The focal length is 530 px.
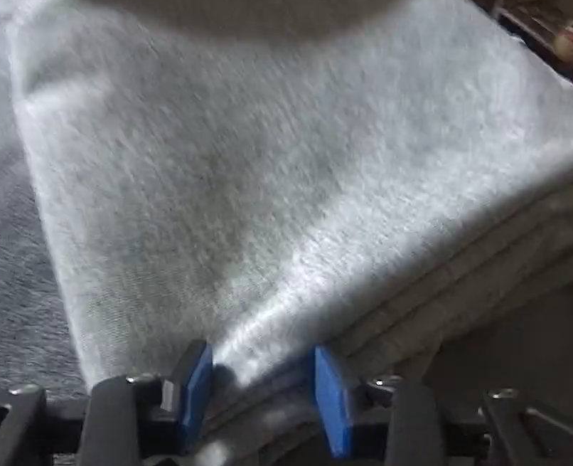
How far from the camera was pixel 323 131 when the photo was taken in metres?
0.195

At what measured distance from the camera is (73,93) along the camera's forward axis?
0.605ft

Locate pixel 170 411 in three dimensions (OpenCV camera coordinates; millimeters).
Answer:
(-22, 33, 95)

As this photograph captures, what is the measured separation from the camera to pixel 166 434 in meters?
0.092

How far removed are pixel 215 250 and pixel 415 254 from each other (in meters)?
0.059

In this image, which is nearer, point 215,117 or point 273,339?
point 273,339

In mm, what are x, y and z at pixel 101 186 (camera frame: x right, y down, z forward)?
(-59, -15, 162)

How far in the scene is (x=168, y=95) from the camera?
0.192 metres

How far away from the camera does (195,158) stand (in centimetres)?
17.9

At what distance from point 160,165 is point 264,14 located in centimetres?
9.7

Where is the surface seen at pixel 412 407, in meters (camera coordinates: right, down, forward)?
(0.022, 0.030, 0.088)

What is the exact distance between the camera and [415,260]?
0.141 metres

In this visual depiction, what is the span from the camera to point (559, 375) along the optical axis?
0.200 metres

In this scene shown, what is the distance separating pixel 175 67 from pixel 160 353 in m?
0.117

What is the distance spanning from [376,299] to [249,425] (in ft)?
0.150

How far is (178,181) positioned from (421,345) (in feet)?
0.300

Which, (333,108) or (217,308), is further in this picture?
(333,108)

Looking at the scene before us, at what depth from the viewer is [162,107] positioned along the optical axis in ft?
0.617

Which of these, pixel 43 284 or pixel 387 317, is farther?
pixel 43 284

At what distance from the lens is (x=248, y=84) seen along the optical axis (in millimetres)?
205
